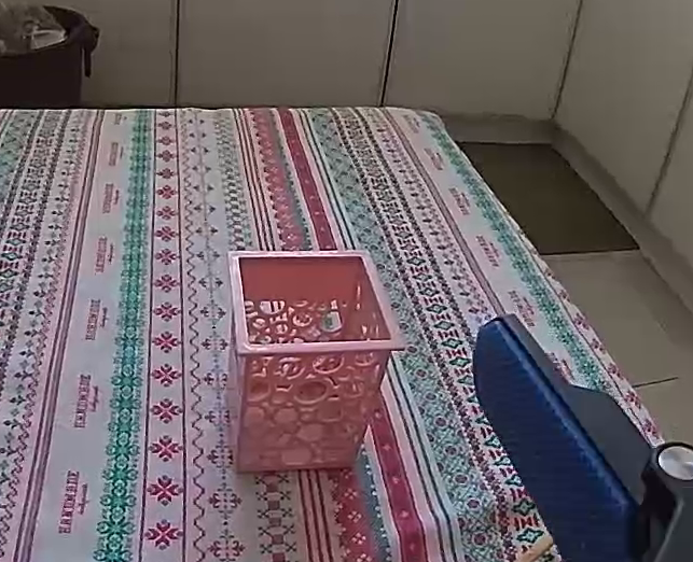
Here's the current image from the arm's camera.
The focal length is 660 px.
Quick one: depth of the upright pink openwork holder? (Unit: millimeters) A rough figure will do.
311 mm.
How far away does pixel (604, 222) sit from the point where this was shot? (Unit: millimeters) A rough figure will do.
1239 mm, roughly.
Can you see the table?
yes
